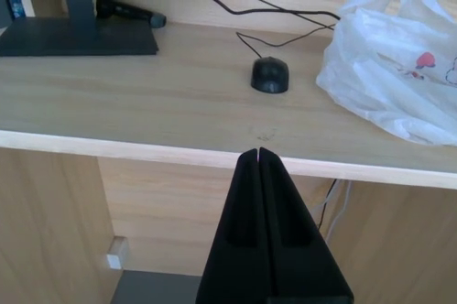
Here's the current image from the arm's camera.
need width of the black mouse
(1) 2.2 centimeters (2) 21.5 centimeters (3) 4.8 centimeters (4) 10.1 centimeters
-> (3) 4.8 centimeters
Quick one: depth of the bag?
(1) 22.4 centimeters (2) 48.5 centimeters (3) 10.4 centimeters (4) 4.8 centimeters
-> (2) 48.5 centimeters
